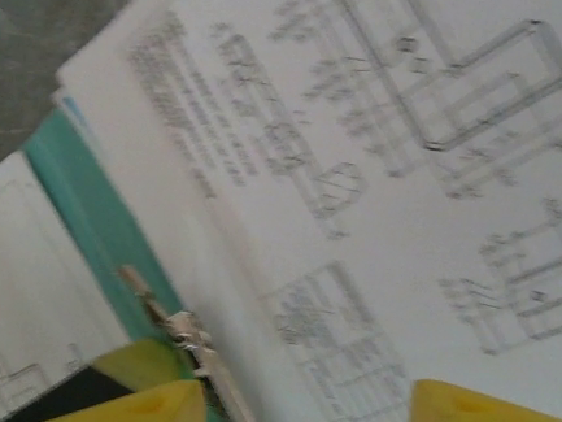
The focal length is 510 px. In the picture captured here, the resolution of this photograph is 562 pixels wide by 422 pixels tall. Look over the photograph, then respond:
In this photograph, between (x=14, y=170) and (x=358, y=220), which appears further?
(x=14, y=170)

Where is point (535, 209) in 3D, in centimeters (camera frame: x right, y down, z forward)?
(7.1, 0.0, 13.8)

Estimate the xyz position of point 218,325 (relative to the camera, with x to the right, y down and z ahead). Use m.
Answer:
(-0.024, 0.045, 0.201)

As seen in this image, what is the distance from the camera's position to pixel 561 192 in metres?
0.134

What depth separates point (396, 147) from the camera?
0.152m

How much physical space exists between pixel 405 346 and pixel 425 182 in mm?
55

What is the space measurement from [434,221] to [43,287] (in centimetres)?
19.0

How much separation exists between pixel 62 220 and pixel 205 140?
8.9 cm

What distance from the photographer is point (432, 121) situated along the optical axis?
0.145 metres

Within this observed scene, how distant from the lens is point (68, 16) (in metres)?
0.204

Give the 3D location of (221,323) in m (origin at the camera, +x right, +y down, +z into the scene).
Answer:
(-0.023, 0.044, 0.201)

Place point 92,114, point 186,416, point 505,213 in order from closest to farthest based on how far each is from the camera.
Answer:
point 186,416
point 505,213
point 92,114

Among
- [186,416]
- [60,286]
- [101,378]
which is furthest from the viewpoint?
[60,286]

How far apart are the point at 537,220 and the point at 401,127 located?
4.7cm

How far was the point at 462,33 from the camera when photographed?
0.136 m

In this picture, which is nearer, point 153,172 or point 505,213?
point 505,213

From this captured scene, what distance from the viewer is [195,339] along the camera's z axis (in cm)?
19.1

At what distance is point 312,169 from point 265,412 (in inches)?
3.94

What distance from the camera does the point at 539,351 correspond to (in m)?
0.146

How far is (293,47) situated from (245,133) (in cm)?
3.3

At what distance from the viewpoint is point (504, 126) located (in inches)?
5.39

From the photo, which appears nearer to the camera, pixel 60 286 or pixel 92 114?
pixel 92 114

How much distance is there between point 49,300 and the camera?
9.81 inches
